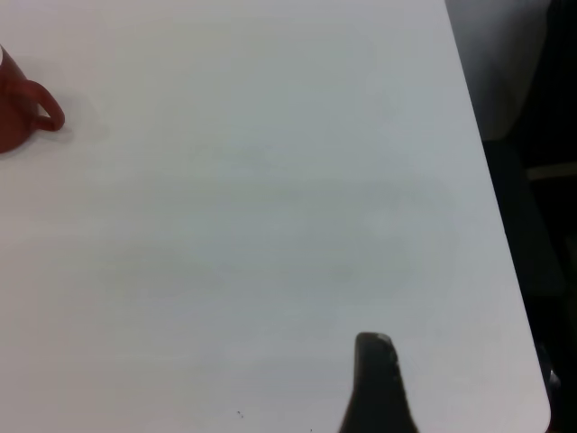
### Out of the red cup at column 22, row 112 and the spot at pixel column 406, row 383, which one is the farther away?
red cup at column 22, row 112

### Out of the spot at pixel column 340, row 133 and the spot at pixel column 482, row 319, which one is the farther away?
spot at pixel column 340, row 133

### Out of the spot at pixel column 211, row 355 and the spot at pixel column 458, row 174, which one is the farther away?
spot at pixel column 458, row 174

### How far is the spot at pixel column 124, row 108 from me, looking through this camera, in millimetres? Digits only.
599

